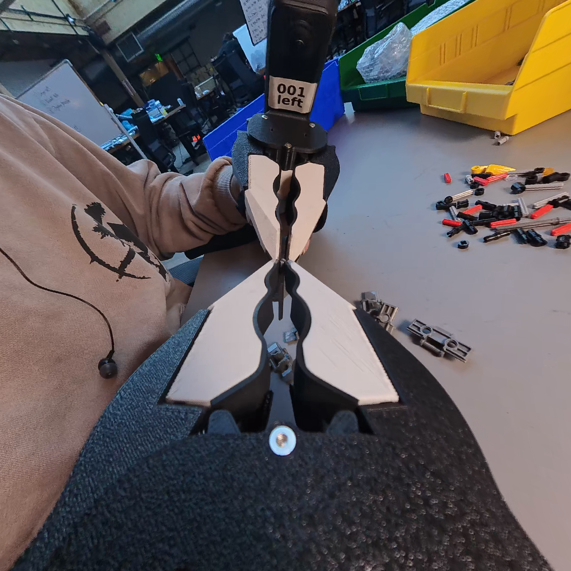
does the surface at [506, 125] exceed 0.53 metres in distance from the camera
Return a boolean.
false
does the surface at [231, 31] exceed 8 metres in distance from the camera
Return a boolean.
false
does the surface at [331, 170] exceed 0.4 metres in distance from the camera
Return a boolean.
false
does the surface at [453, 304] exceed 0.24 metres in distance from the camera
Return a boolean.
false
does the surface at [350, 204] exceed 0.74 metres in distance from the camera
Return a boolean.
false
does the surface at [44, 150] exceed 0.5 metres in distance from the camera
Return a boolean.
false
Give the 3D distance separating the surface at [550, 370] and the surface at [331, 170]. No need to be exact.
0.19 metres
